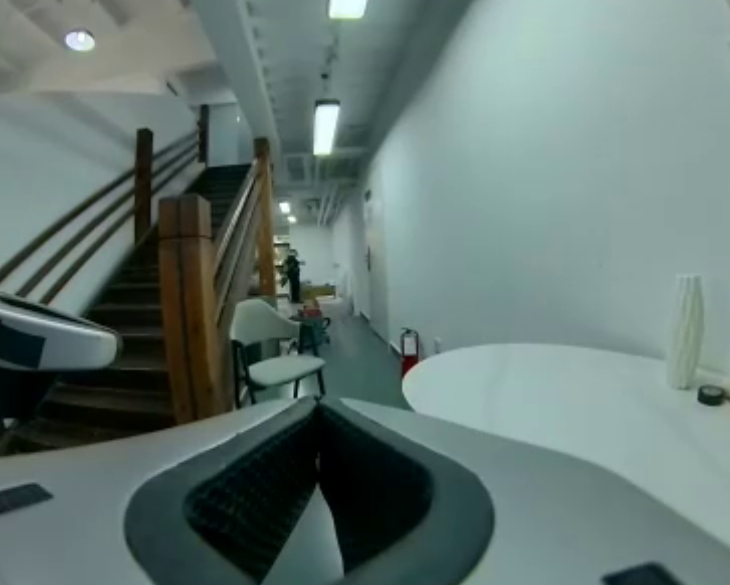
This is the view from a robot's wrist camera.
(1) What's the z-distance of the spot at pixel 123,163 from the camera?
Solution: 92.5 inches
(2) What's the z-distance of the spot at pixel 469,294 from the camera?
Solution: 61.0 inches
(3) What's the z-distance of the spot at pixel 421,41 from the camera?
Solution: 62.6 inches
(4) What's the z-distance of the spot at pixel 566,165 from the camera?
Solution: 32.3 inches
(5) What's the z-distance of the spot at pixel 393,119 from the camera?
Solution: 95.0 inches
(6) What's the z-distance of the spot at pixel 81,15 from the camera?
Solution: 90.8 inches
